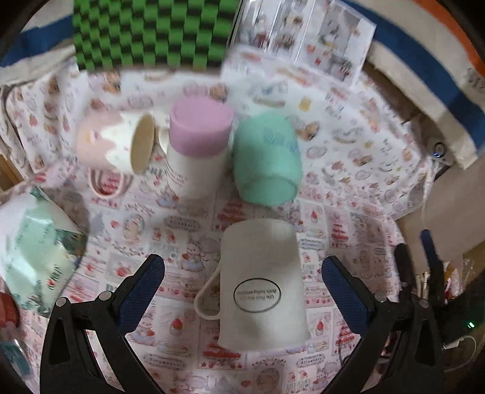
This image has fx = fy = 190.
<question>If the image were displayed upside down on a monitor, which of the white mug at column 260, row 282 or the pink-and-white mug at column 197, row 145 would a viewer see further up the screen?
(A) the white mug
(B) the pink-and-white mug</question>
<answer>(A) the white mug</answer>
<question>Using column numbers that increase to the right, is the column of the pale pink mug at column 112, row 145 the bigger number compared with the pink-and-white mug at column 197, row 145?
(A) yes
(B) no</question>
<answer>(B) no</answer>
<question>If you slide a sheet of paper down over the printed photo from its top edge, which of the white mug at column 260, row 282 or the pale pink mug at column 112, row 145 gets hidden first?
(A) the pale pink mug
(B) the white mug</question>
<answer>(A) the pale pink mug</answer>
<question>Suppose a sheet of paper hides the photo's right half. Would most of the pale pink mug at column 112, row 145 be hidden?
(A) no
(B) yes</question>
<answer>(A) no</answer>
